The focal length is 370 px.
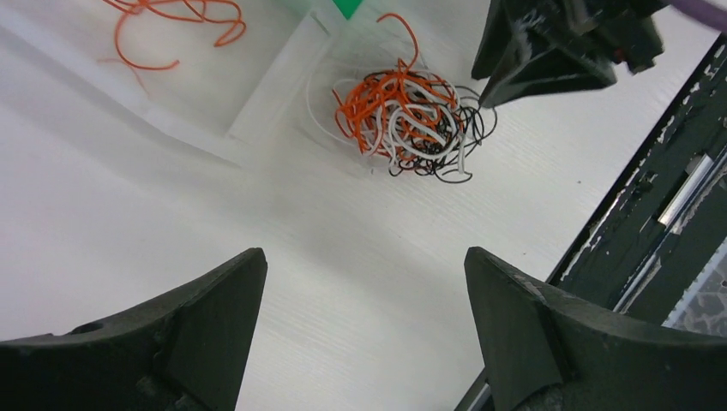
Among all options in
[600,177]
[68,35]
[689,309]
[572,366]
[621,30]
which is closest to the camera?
[572,366]

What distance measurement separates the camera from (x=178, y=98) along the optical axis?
0.872 ft

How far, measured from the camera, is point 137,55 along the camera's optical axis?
25.7 cm

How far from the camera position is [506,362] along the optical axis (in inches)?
4.06

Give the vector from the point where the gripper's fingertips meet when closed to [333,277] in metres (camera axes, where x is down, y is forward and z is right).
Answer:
(0.040, 0.155, -0.027)

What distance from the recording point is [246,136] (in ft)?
0.790

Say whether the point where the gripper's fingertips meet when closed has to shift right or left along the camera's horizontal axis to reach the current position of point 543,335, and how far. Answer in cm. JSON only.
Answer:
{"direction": "right", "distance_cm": 4.0}

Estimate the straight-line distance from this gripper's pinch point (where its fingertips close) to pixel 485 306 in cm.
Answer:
5.1

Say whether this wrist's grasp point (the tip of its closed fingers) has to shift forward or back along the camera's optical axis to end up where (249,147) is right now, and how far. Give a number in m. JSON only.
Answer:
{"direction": "forward", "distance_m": 0.096}

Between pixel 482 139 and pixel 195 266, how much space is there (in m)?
0.248

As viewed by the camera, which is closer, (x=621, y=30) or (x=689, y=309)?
(x=621, y=30)

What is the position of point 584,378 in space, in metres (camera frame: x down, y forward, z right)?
(0.031, 0.066, 0.039)

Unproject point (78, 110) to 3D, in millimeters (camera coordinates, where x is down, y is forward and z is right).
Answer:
(-68, 261, -207)

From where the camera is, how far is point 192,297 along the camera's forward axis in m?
0.092

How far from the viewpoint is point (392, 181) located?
0.971 feet

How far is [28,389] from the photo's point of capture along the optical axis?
0.048 metres

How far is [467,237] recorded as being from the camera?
0.312 m

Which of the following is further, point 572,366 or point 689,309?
point 689,309

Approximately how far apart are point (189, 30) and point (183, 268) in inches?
6.94

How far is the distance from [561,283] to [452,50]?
22.2cm

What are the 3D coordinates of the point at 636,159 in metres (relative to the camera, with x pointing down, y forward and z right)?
(-0.041, 0.317, 0.230)

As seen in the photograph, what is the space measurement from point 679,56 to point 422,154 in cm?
24.5

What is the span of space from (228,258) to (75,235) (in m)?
0.113

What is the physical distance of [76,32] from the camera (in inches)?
9.84

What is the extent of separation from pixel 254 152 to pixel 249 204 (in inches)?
1.56

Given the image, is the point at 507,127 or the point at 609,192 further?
the point at 609,192

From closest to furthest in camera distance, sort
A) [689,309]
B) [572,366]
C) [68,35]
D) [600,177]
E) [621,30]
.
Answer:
1. [572,366]
2. [621,30]
3. [68,35]
4. [600,177]
5. [689,309]
